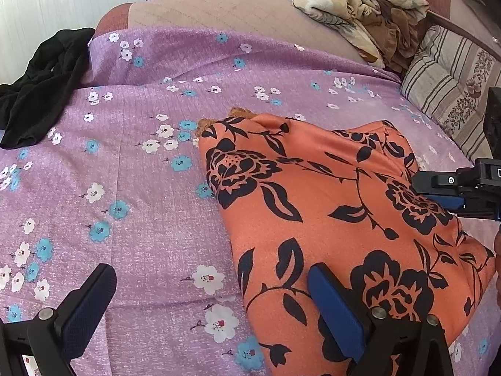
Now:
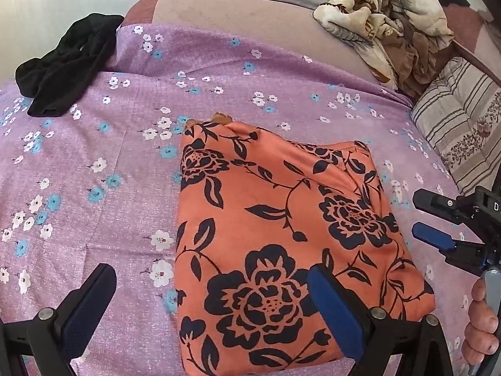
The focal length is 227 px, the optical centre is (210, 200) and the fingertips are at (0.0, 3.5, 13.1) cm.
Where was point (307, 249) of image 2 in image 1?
[403, 246]
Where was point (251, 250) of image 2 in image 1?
[353, 266]
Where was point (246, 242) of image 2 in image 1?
[345, 257]
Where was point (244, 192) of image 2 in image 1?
[318, 194]
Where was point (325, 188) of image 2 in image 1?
[380, 175]
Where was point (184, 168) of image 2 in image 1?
[217, 177]
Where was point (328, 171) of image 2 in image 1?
[372, 157]
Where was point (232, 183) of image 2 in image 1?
[297, 185]
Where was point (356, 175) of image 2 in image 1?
[396, 160]
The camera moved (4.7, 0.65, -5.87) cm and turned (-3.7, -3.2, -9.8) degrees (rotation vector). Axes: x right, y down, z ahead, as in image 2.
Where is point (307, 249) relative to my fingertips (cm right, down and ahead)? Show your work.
In image 1: (403, 246)
Lens distortion: too large to triangulate
Depth by eye ≈ 15.3 cm
Right of the camera ≈ 7.1 cm
Down from the camera ≈ 3.6 cm
From the fingertips = (right, down, depth) − fingertips = (7.1, 3.6, 15.3) − (0.0, 3.5, 13.1) = (7.1, 0.1, 2.2) cm
If I closed now, would that point be between the fingertips? no
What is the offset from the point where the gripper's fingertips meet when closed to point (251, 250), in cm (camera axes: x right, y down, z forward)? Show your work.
In image 1: (353, 266)
Lens distortion: too large to triangulate
Depth by eye ≈ 15.6 cm
Right of the camera = (x − centre x) × depth / focal length = (251 − 210) × 15.6 / 227 = 2.8 cm
Down from the camera = (y − centre y) × depth / focal length = (250 − 200) × 15.6 / 227 = 3.4 cm
From the fingertips = (right, down, depth) − fingertips = (2.8, 3.4, 15.6) − (0.0, 3.5, 13.1) = (2.8, -0.1, 2.5) cm
If I closed now, would that point be between the fingertips? no
